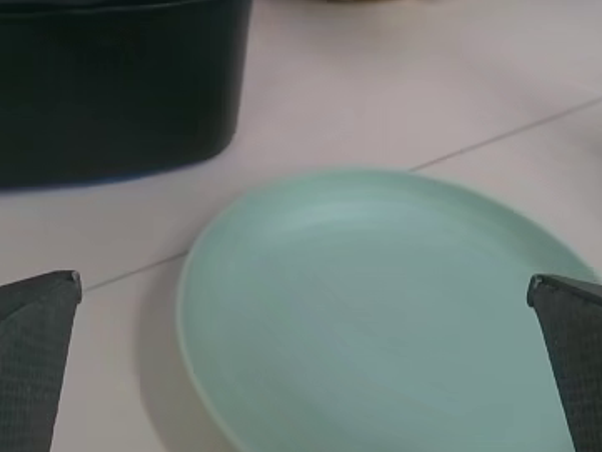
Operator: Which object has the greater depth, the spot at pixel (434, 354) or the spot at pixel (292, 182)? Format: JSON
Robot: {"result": "spot at pixel (292, 182)"}
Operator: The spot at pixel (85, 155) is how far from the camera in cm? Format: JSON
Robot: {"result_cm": 34.0}
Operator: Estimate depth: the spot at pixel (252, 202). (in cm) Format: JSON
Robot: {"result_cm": 32.4}
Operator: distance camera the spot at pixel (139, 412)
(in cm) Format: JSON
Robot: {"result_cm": 24.4}
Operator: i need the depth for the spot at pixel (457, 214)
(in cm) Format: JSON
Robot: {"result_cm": 35.0}
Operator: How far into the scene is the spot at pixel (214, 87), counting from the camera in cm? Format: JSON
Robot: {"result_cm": 34.8}
